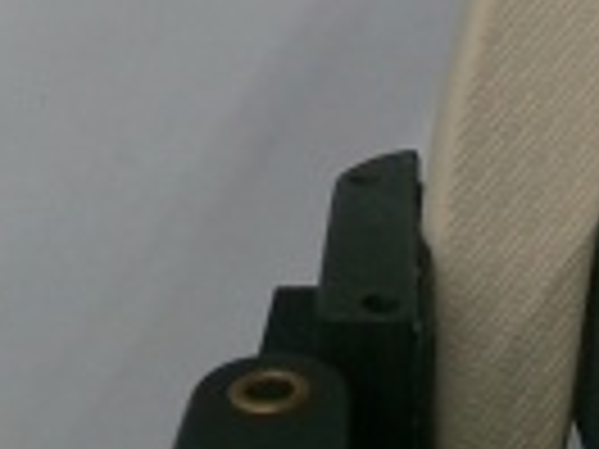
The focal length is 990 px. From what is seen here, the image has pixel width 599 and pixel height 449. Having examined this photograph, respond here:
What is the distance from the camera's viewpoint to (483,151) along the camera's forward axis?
80mm

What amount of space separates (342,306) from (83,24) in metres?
0.122

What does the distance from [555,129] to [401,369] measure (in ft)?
0.078

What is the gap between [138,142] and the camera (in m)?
0.168

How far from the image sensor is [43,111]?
0.177m

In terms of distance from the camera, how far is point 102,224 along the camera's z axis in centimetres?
16.5

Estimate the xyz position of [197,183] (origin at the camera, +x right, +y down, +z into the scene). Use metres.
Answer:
(-0.016, -0.007, 0.162)

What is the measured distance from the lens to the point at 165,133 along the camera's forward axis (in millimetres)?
167

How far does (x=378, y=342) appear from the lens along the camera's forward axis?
74 millimetres

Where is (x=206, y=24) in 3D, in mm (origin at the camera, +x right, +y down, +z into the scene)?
(-16, -35, 173)

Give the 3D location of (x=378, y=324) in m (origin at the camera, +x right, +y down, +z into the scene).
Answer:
(0.006, 0.007, 0.073)

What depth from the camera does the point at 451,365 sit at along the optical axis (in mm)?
83

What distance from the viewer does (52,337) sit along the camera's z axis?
0.160m

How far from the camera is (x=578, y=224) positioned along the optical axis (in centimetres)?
7.9

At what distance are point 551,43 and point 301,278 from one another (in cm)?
7.4
